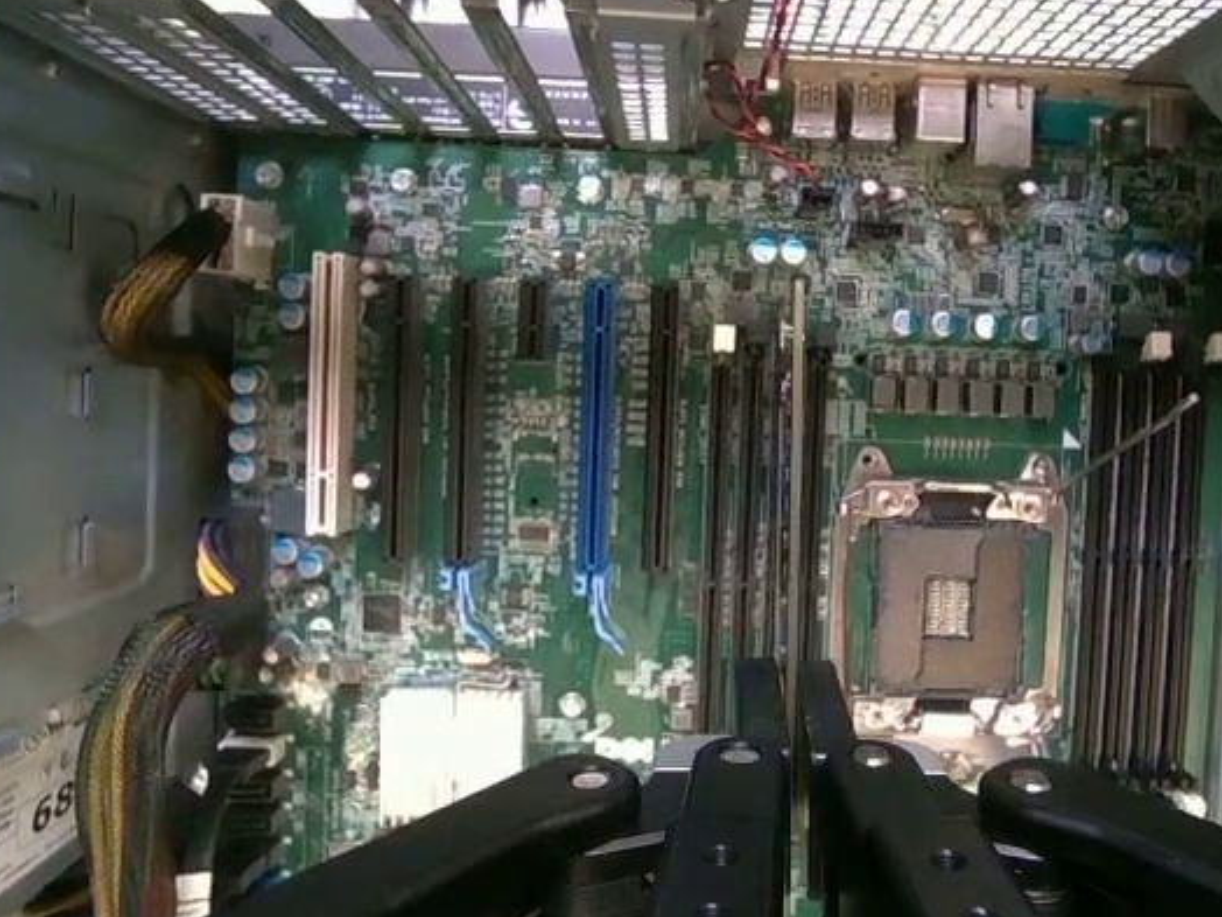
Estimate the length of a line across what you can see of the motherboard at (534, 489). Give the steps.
Physical span ≈ 27.4 cm
Edges: (235, 505), (1085, 462)
Span in pixels = √((1085 - 235)² + (505 - 462)²) = 851 px
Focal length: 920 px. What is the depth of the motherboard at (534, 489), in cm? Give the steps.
Distance from the camera = focal length · physical span / span in pixels = 920 · 27.4 / 851 = 29.6 cm
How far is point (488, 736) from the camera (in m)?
0.289
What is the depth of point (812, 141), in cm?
28.3
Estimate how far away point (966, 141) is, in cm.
27.2
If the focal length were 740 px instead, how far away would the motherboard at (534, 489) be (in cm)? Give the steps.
Distance from the camera = focal length · physical span / span in pixels = 740 · 27.4 / 851 = 23.8 cm
